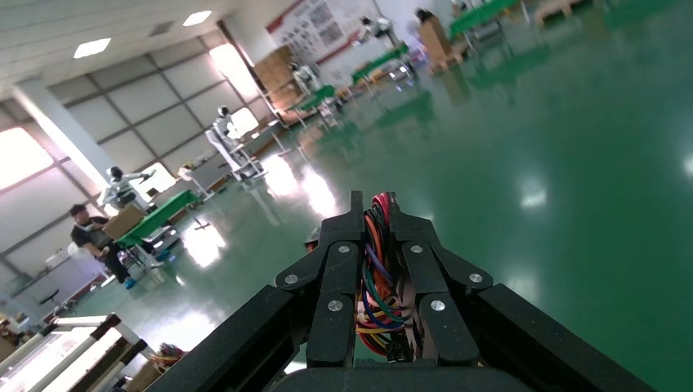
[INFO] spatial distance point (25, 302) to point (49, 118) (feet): 8.3
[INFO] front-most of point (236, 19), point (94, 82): point (94, 82)
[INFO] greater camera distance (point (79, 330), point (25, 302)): point (25, 302)
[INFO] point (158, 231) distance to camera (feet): 17.2
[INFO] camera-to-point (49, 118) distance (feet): 16.1
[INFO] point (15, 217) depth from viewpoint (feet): 15.7
